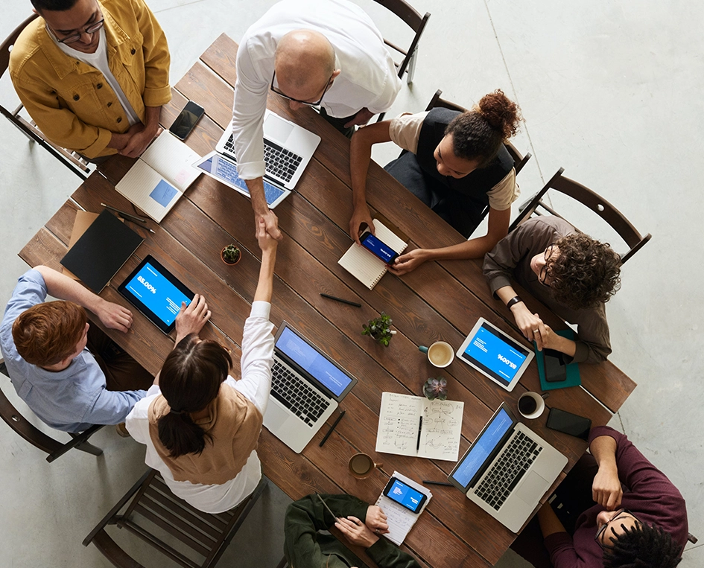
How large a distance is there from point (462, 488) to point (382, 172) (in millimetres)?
1338

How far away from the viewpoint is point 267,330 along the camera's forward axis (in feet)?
6.43

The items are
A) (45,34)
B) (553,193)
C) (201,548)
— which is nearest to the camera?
(45,34)

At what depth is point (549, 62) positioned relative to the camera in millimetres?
3412

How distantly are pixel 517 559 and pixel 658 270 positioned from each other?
1.86 metres

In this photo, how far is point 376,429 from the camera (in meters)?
2.07

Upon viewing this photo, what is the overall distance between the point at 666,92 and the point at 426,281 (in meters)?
2.44

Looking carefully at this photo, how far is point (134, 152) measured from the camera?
219 cm

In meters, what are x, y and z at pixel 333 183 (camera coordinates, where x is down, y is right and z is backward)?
(-0.43, -0.08, -2.25)

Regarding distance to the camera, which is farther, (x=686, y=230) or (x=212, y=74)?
(x=686, y=230)

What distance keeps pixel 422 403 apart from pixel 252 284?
840 mm

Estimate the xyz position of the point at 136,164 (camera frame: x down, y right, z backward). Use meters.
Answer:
(-0.50, -0.91, -2.21)

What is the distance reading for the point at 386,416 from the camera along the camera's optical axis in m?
2.08

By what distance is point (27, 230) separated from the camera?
119 inches

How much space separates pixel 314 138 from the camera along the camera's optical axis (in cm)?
227

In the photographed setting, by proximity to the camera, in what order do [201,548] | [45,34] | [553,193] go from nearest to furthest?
1. [45,34]
2. [201,548]
3. [553,193]

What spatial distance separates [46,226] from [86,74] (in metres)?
0.63

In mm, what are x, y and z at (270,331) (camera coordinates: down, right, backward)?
(179, -307, -1964)

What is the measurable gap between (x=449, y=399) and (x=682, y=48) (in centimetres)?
302

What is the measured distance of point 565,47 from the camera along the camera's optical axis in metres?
3.43

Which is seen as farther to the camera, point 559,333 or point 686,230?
point 686,230

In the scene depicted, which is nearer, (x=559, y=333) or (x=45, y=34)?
(x=45, y=34)

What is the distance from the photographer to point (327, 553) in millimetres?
1950
